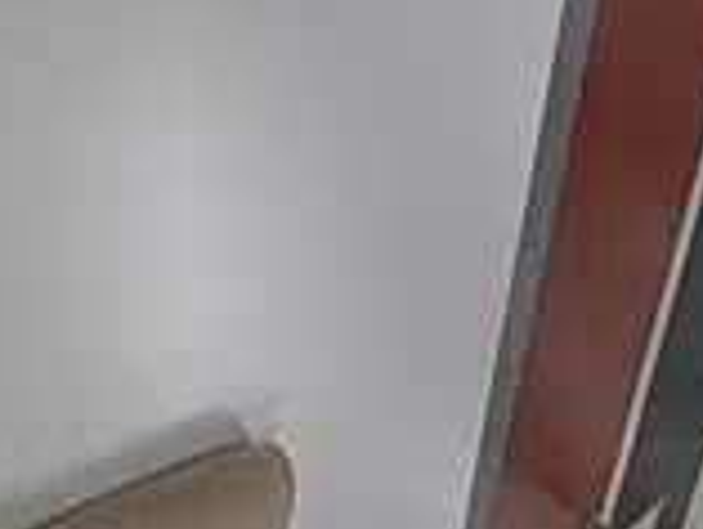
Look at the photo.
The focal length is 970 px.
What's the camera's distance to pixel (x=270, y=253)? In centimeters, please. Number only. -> 43.2
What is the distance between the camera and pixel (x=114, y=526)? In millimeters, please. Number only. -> 414
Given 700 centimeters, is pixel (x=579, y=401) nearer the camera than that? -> yes
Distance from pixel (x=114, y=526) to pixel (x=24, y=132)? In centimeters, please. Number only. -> 18.3
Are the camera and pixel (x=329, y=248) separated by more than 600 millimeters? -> no
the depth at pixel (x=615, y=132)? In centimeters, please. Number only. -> 252.2
